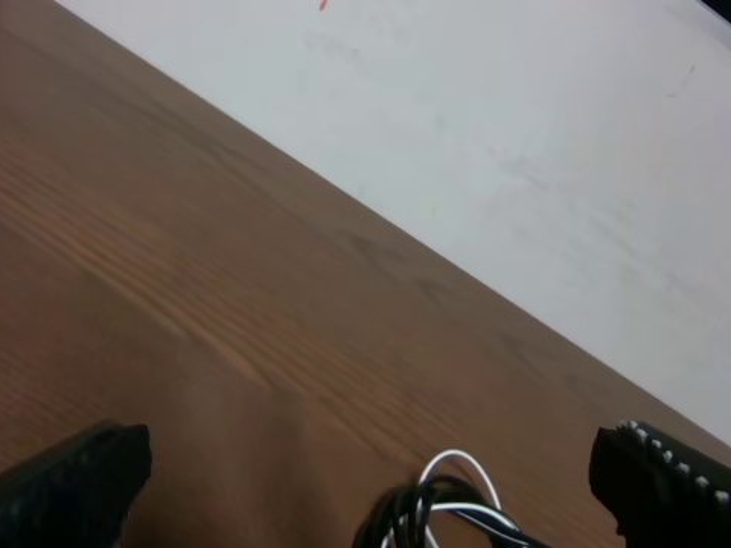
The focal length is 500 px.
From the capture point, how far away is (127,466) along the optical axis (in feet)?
0.313

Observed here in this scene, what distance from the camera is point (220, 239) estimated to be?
40.2 centimetres

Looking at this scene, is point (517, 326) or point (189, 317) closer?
point (189, 317)

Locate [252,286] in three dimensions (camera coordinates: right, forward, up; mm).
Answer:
(-87, 381, -10)

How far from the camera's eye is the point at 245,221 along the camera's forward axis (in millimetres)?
443

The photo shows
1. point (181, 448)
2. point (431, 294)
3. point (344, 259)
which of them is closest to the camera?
point (181, 448)

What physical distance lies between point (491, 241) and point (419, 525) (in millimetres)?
378

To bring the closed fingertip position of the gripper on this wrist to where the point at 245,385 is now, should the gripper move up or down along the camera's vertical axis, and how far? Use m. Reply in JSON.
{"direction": "down", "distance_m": 0.035}

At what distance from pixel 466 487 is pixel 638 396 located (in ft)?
1.346

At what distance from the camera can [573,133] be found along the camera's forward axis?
520mm

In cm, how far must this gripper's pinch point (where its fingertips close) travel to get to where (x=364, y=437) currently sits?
24.3

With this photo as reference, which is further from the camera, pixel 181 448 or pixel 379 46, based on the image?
pixel 379 46

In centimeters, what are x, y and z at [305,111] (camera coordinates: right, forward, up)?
(-6.8, 55.6, 18.2)

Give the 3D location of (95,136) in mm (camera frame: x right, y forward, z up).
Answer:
(-227, 417, 116)

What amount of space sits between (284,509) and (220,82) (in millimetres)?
466

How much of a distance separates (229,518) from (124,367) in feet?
0.326

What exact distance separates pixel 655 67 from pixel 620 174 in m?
0.108

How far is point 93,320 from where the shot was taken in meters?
0.283

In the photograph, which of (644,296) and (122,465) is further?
(644,296)

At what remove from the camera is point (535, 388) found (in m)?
0.495

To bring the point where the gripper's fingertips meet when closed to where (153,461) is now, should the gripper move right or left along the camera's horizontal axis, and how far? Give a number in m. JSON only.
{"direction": "left", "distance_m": 0.105}

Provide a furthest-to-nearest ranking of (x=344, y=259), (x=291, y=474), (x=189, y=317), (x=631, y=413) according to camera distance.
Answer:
(x=631, y=413)
(x=344, y=259)
(x=189, y=317)
(x=291, y=474)

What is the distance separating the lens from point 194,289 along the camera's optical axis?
34.6 cm

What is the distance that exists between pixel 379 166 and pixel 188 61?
24.3cm

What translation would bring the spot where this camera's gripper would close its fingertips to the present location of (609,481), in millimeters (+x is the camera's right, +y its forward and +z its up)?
(49, 3, -8)

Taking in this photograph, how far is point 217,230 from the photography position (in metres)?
0.411

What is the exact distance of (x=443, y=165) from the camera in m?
0.557
